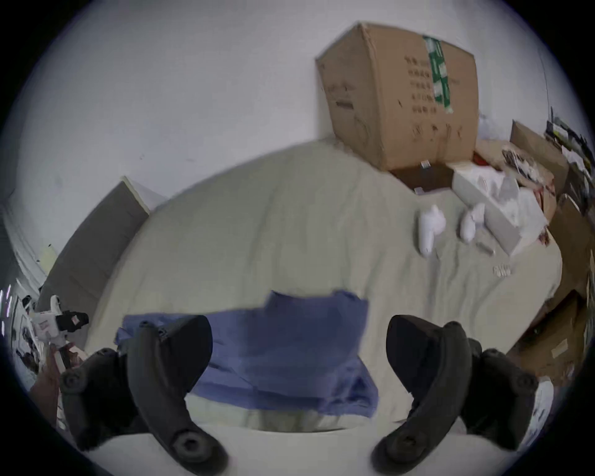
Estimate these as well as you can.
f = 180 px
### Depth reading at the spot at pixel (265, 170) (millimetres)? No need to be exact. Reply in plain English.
About 782 mm.

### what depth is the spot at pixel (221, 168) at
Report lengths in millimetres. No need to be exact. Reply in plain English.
1016 mm, roughly.

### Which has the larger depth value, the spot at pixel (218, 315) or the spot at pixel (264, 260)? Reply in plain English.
I think the spot at pixel (264, 260).

